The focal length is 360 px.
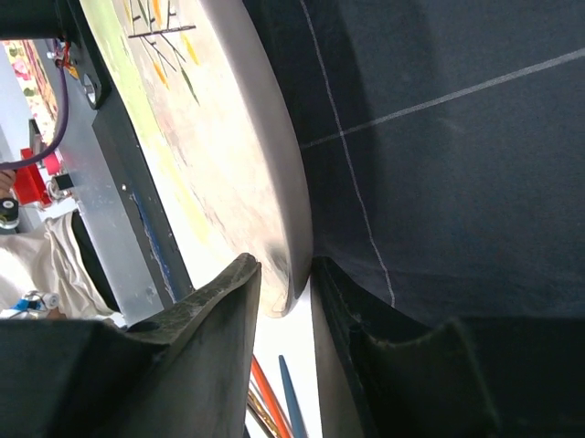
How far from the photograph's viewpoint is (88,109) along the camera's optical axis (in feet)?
1.405

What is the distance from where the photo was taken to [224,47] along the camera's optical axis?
0.330ft

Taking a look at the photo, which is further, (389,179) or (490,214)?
(389,179)

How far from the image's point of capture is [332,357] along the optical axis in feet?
0.244

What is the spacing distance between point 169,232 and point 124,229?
177mm

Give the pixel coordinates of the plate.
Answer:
[228,137]

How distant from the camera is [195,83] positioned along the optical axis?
0.136m

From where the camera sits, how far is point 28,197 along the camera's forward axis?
0.914m

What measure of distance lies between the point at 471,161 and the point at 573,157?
25 mm

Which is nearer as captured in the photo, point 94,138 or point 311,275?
point 311,275

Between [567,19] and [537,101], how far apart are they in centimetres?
1.8

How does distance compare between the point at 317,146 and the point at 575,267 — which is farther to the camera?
the point at 317,146

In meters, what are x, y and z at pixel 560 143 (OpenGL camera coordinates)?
(0.066, 0.018, -0.086)

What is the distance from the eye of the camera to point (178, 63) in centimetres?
14.2

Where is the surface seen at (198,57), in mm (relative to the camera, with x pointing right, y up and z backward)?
(-31, 54, -122)

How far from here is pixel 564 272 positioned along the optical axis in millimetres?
94

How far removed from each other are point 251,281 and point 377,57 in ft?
0.275

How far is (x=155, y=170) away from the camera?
323 millimetres
